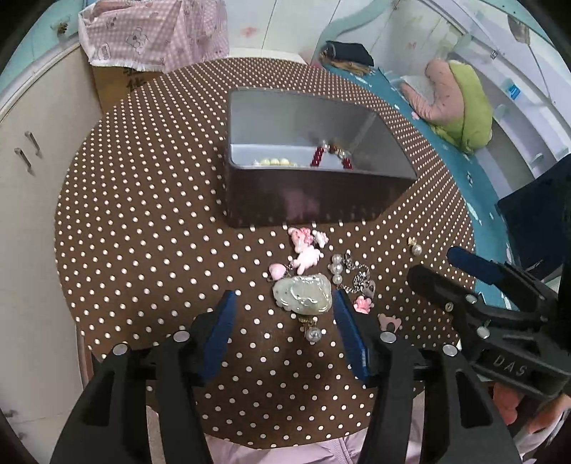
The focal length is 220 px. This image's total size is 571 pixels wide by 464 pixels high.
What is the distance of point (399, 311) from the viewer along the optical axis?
174 mm

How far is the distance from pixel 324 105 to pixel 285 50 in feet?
5.23

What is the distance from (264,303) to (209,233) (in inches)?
2.67

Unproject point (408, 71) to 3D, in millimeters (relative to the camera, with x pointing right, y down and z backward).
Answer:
(1041, -1441, -1258)

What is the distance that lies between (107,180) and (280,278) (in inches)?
7.53

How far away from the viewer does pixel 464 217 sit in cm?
26.6

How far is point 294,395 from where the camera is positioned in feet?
0.42

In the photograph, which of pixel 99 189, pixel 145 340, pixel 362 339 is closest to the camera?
pixel 362 339

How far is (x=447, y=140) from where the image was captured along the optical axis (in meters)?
1.07

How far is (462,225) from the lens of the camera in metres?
0.26

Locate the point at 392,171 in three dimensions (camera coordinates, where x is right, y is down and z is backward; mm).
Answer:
(96, -62, -178)

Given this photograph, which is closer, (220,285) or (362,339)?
(362,339)

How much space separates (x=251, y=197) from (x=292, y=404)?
0.15m

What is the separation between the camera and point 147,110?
0.21m

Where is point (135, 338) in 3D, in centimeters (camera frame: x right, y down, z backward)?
(-10.7, 7.0, -11.7)

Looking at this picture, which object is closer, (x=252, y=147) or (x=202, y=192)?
(x=202, y=192)

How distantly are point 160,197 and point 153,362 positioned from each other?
0.14 m

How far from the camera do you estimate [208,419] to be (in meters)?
0.11

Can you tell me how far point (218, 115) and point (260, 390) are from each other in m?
0.28

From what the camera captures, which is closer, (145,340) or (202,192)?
(145,340)

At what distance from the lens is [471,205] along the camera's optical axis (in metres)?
0.82

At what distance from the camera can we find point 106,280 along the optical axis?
0.13 m

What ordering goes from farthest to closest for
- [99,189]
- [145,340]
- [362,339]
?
[99,189] > [145,340] > [362,339]
